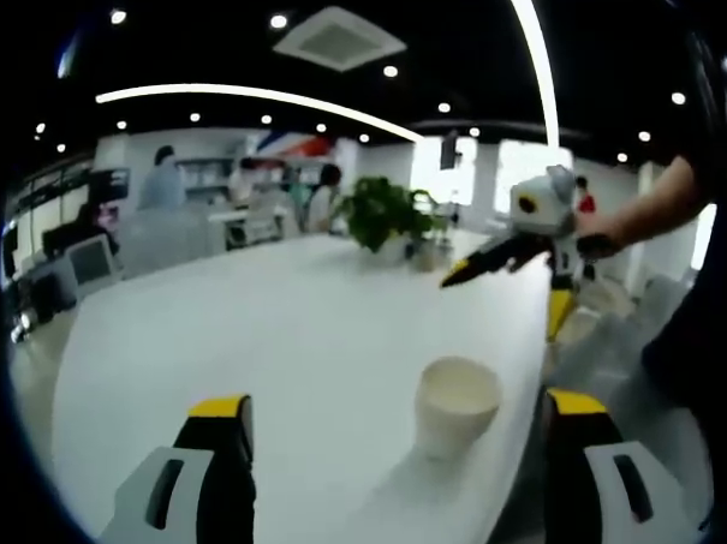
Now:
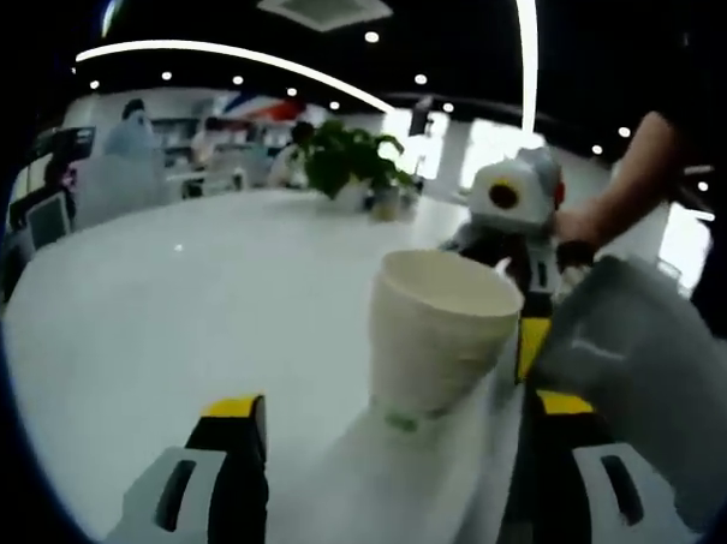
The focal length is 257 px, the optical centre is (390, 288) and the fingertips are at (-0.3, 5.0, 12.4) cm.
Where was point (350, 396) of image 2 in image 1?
[390, 447]
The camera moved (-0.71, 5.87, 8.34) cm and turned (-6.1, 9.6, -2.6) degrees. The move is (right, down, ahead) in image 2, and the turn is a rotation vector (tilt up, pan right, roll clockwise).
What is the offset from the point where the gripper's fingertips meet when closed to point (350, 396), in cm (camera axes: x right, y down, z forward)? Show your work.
In image 1: (390, 447)
Lens distortion: too large to triangulate
Estimated depth ≈ 18.3 cm
Right of the camera ≈ -3.1 cm
Down from the camera ≈ 8.3 cm
Offset = (right, down, depth) - fingertips = (-3.1, 8.3, 18.3) - (-0.3, 5.0, 12.4) = (-2.8, 3.3, 5.9) cm
If I closed now, would that point be between the fingertips? no
